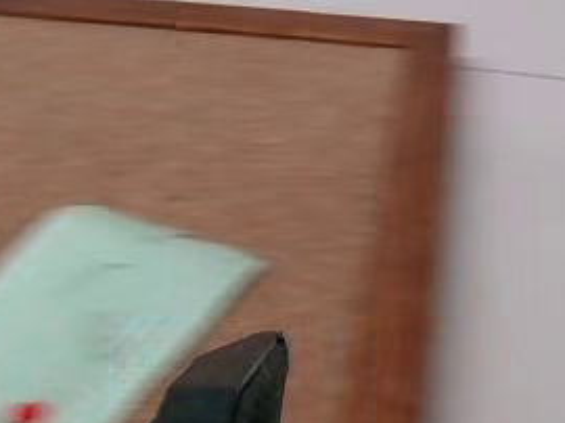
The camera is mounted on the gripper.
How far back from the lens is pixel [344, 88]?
Looks like 27.3 cm.
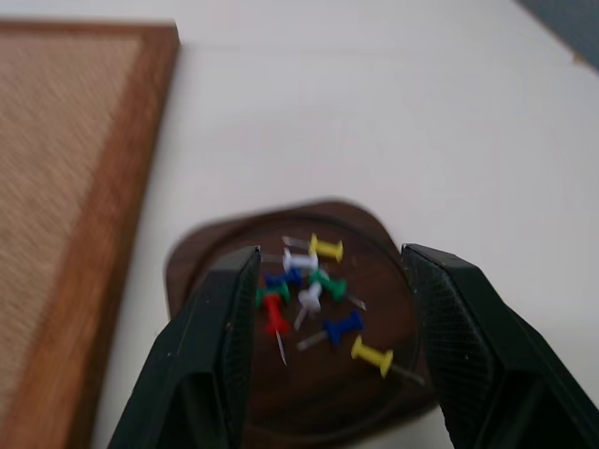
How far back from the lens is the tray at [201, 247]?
Looks like 14.1 cm.
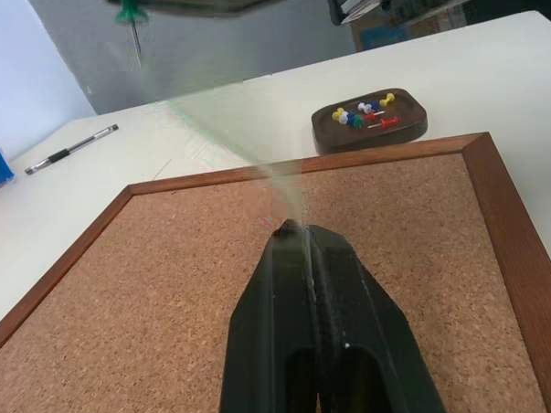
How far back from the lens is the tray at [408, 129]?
Looks like 27.0 cm.
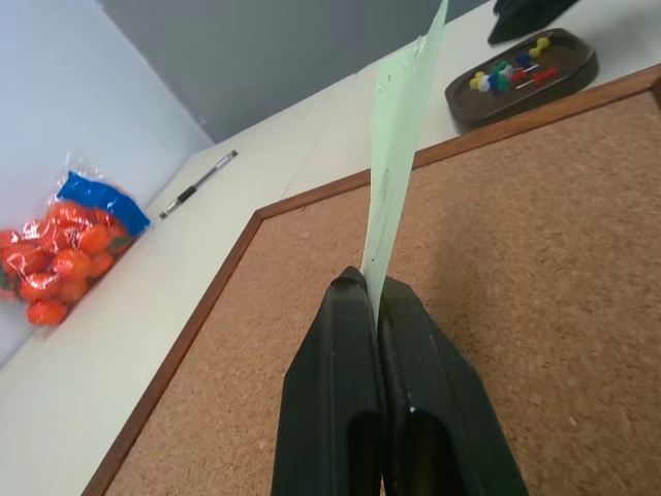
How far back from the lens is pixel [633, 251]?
Looks like 13.7 cm.
